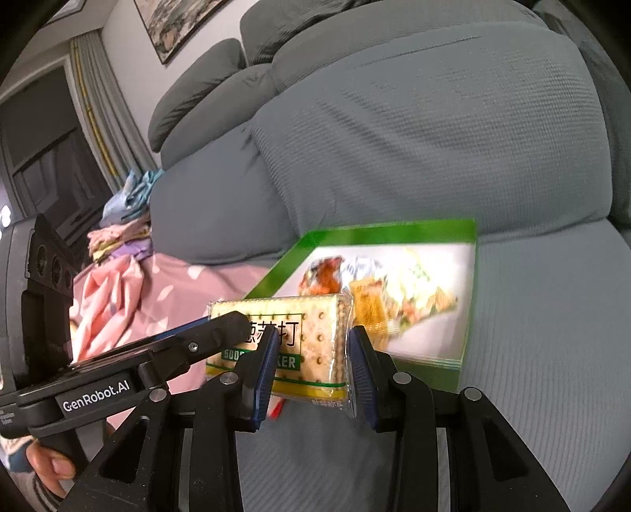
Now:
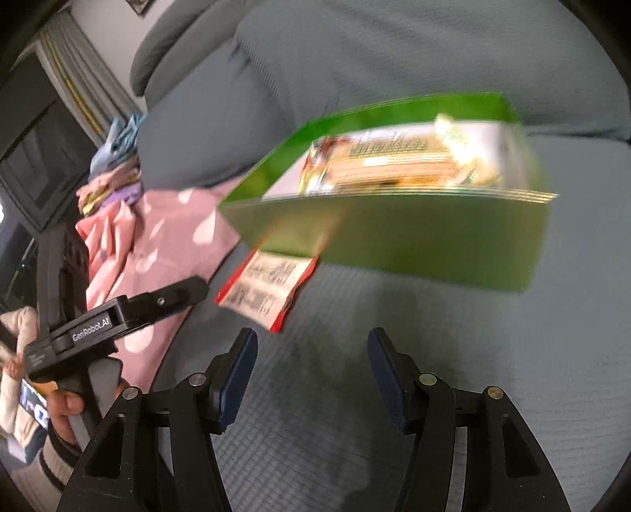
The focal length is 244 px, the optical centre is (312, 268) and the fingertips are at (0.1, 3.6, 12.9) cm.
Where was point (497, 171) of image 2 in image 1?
[457, 298]
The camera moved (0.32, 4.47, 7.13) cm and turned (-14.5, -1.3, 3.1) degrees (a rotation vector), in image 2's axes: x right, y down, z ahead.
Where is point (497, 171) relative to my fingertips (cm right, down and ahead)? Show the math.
Same point in image 1: (457, 298)
Lens distortion: too large to triangulate
Depth by eye ~ 14.6 cm
Right of the camera ~ 15.3 cm
Down from the camera ~ -8.0 cm
From the fingertips = (right, down, depth) - fingertips = (15.3, -8.0, 14.6) - (0.1, 3.6, 12.9) = (15.2, -11.6, 1.7) cm
Between the fingers? no
